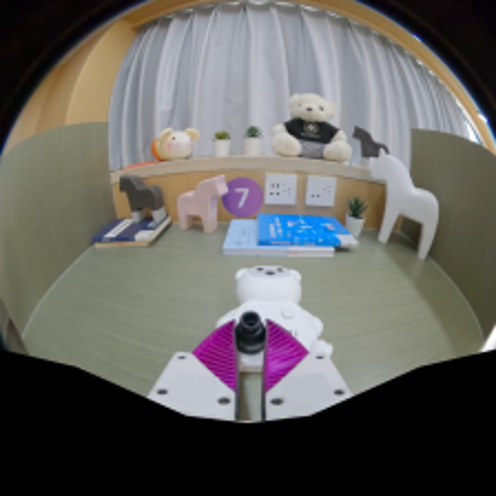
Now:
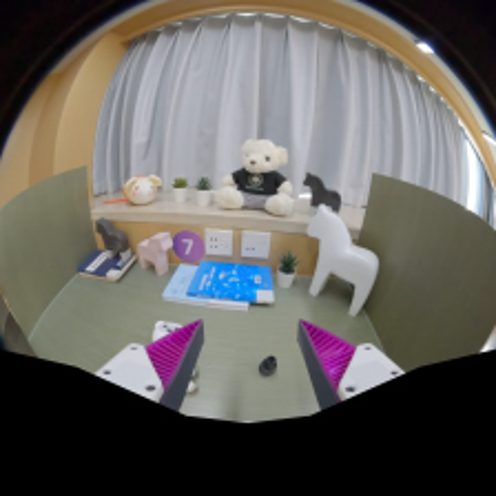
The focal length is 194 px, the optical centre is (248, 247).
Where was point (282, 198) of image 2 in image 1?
[341, 144]
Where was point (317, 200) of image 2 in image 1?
[367, 152]
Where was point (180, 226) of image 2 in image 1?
[234, 172]
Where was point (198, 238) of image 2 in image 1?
[256, 185]
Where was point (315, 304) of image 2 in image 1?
[388, 249]
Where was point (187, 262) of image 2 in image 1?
[240, 217]
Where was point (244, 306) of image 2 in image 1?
[329, 251]
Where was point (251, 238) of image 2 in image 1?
[316, 183]
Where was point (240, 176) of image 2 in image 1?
[293, 124]
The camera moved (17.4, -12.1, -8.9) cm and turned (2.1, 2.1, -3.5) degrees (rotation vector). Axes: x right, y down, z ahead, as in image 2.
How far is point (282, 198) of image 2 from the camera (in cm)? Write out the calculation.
Same point in image 1: (341, 144)
Lens distortion: too large to triangulate
Depth by eye ≈ 57.4 cm
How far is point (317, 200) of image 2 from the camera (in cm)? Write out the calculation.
Same point in image 1: (367, 152)
Lens distortion: too large to triangulate
Depth by eye ≈ 62.0 cm
